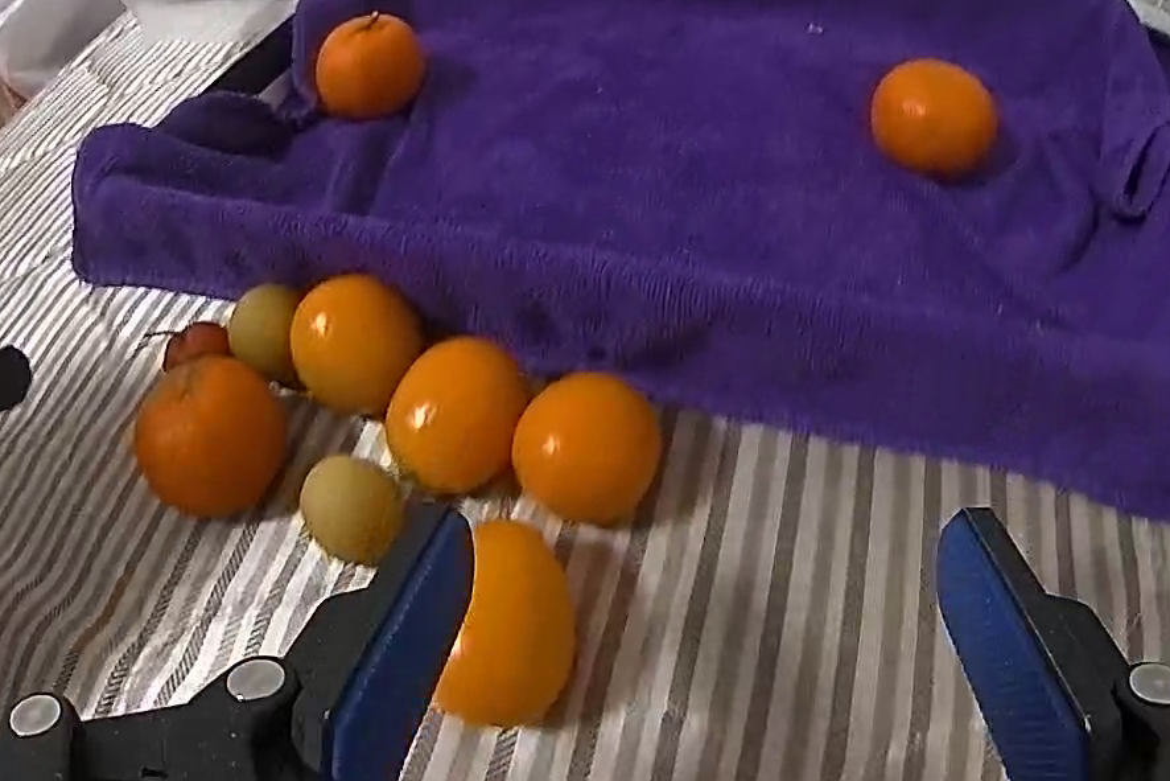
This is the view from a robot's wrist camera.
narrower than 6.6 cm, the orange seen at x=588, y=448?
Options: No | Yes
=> Yes
